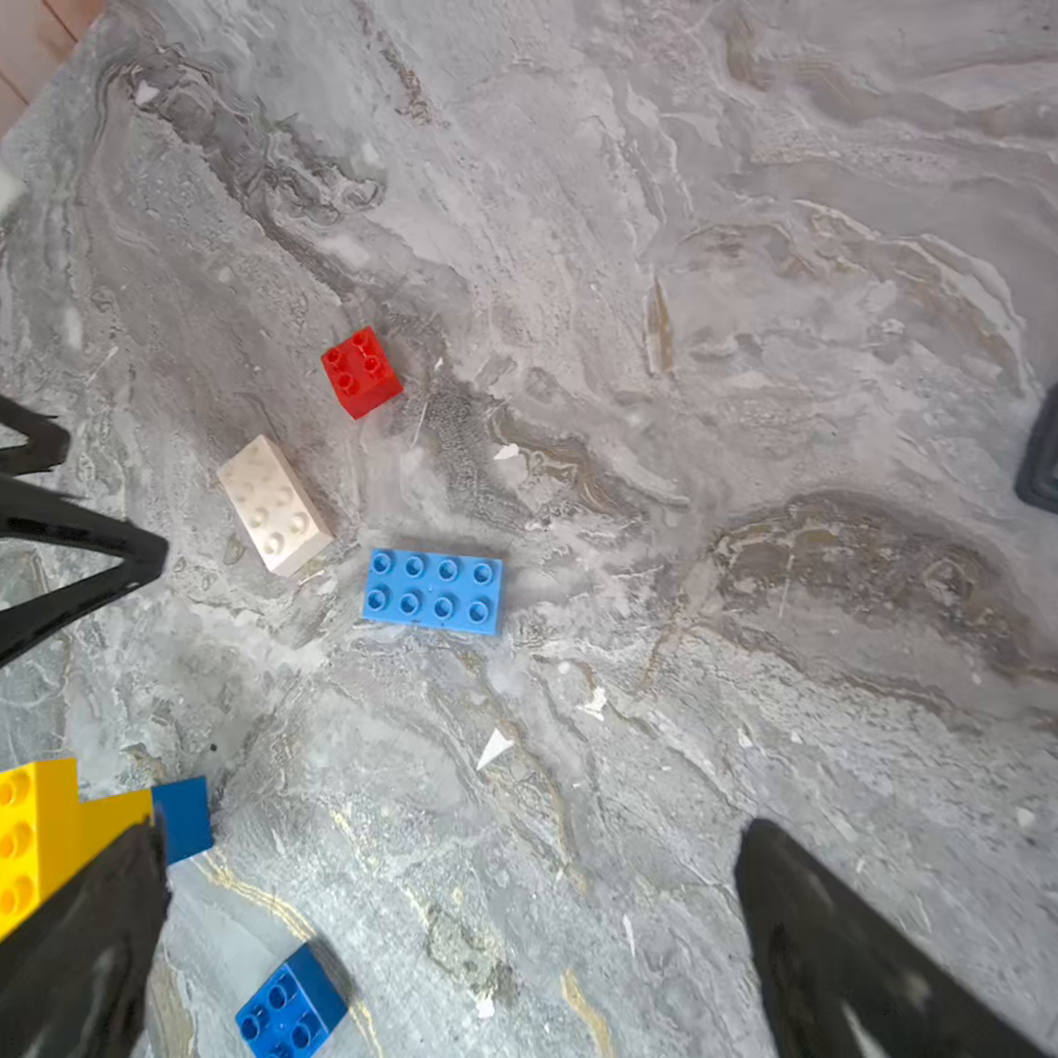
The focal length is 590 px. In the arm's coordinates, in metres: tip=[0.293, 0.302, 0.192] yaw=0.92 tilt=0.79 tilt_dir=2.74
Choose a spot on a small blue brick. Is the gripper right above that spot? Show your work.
Small blue brick: at (426, 589)
Going straight down, the gripper lands at: (555, 767)
Offset right in the picture: about -0.055 m
Offset up in the picture: about 0.072 m
Picture right, in the arm's axes = (cos(yaw), sin(yaw)) = (cos(0.92), sin(0.92)) = (0.606, 0.796)
Picture up, in the arm's axes = (-sin(yaw), cos(yaw)) = (-0.796, 0.606)
Move = offset right * picture right + offset up * picture up = -0.055 * (0.606, 0.796) + 0.072 * (-0.796, 0.606) = (-0.091, 0.000) m
Goal = tip + move = (0.293, 0.302) + (-0.091, 0.000) = (0.202, 0.302) m
Length of the move = sqrt((-0.091)^2 + 0.000^2) = 0.091 m
Lined up (within 0.02 m)? 0.091 >= 0.02, so no
